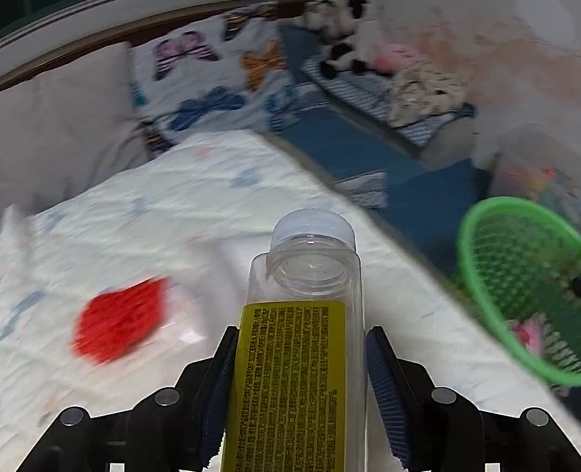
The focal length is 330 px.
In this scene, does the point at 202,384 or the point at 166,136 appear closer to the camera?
the point at 202,384

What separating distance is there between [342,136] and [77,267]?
98.2cm

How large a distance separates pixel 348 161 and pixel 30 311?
913 mm

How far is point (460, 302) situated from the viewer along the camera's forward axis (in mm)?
290

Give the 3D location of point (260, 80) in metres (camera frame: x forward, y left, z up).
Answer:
(1.047, 0.107, 0.536)

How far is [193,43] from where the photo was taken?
0.894m

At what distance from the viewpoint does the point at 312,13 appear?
1100mm

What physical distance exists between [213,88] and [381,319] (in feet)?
3.096

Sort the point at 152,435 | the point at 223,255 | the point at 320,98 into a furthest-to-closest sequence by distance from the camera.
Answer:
the point at 320,98
the point at 223,255
the point at 152,435

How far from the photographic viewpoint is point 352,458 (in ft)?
0.245

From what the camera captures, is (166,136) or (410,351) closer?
(410,351)

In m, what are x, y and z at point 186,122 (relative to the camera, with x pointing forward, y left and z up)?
(0.972, 0.330, 0.363)

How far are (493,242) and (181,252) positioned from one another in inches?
16.56

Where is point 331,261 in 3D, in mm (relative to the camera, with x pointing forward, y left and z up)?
(127, -16, -10)

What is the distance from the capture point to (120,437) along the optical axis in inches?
2.53

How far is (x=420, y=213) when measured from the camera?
2.673ft

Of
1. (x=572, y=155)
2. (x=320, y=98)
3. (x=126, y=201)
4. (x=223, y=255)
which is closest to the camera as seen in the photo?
(x=223, y=255)

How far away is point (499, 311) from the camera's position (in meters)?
0.492

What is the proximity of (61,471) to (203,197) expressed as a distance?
37.3 centimetres

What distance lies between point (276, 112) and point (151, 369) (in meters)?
1.045

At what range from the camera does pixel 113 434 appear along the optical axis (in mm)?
65

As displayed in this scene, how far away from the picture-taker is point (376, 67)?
1.046 meters

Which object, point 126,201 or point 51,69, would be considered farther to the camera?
point 51,69
